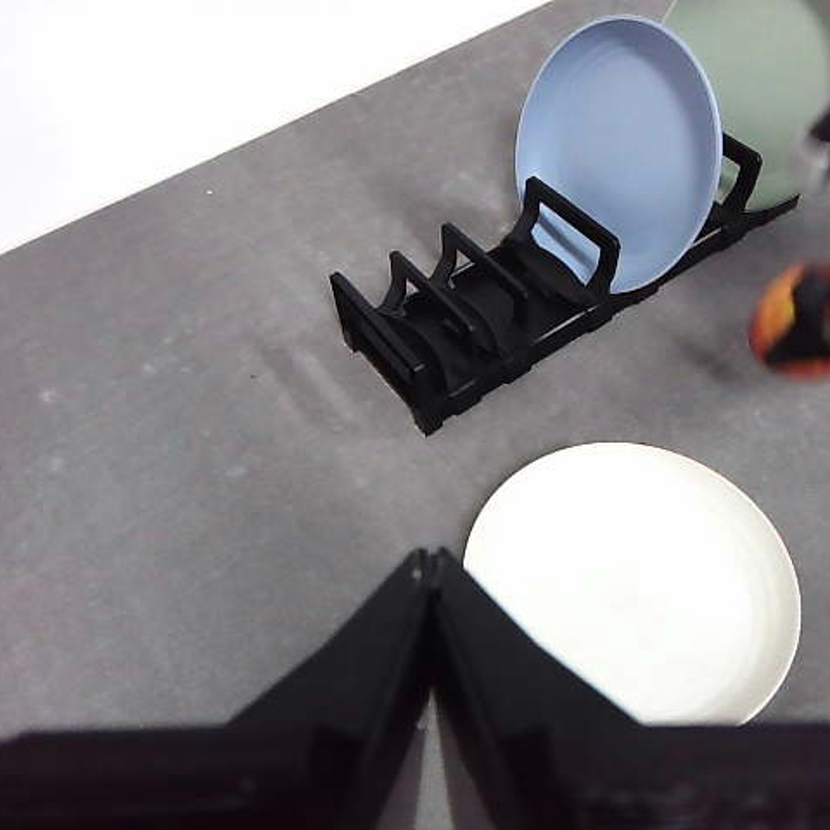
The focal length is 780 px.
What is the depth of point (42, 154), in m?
0.726
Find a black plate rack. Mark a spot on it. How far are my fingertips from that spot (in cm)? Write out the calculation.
Where the fingertips would meet: at (428, 575), depth ≈ 13.3 cm
Black plate rack: at (457, 332), depth ≈ 61.8 cm
Ahead = object depth - fingertip depth = 61.8 - 13.3 = 48.5 cm
Right of the fingertips ≈ 2.2 cm
Down from the fingertips ≈ -9.3 cm
Distance = sqrt(ahead^2 + right^2 + down^2) = sqrt(48.5^2 + 2.2^2 + (-9.3)^2) = 49.4 cm
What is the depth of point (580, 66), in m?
0.613
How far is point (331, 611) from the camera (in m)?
0.518
